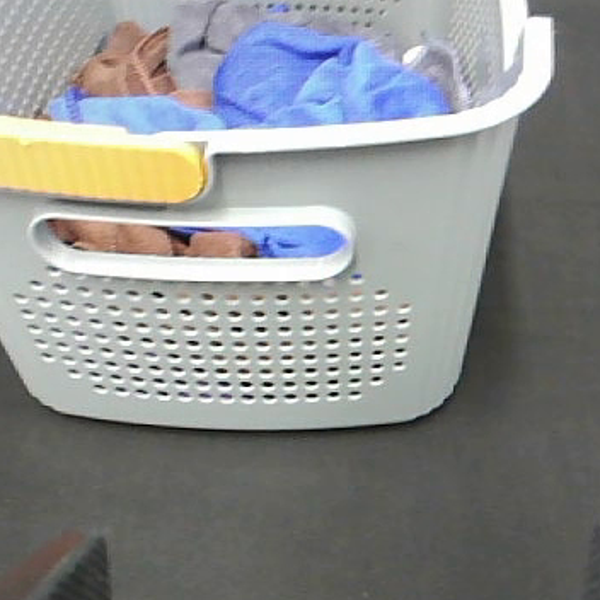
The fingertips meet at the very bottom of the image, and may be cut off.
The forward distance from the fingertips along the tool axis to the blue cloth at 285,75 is 0.435 metres.
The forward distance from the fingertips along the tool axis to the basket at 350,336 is 0.244 metres.
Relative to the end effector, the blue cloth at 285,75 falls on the left.
